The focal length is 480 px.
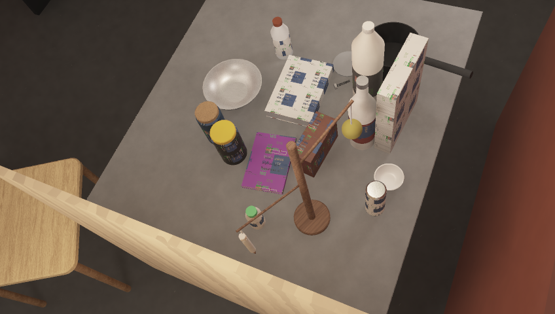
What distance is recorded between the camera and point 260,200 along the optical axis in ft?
4.550

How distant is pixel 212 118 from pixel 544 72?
0.899 m

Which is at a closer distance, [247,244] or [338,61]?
[247,244]

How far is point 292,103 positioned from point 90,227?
716 millimetres

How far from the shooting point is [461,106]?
2.137 m

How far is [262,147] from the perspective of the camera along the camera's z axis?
1447 mm

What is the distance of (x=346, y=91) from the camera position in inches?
59.14

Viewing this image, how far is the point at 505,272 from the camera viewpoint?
0.958 metres

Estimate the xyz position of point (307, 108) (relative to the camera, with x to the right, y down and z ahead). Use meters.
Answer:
(0.091, -0.147, 1.457)

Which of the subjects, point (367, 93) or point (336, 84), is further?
point (336, 84)

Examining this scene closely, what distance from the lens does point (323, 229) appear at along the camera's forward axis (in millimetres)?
1307

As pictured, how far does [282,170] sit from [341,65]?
412 millimetres

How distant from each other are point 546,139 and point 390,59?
2.111 ft

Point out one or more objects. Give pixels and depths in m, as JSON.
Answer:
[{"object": "box", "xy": [311, 137], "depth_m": 1.335}, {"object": "can", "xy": [375, 197], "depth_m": 1.195}, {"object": "coaster", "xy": [343, 64], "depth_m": 1.545}]

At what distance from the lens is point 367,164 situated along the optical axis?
138.3 cm

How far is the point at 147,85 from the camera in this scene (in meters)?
2.475

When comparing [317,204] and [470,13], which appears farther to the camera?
[470,13]

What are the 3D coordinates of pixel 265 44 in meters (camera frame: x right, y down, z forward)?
(-0.042, -0.389, 1.638)
